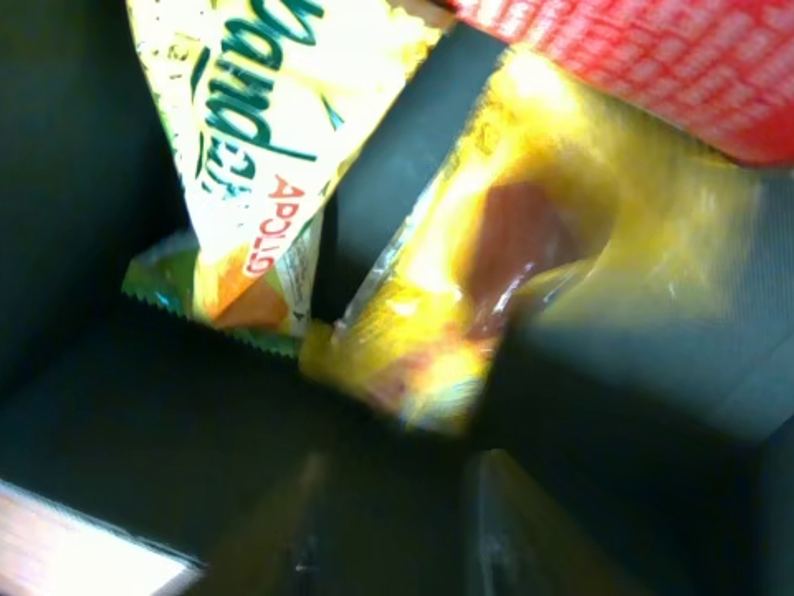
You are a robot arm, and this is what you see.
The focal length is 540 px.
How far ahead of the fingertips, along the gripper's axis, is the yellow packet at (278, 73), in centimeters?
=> 2.3 cm
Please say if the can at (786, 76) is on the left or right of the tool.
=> Right
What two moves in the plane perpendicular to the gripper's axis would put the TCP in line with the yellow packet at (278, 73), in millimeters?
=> 19 mm to the left, then 68 mm up
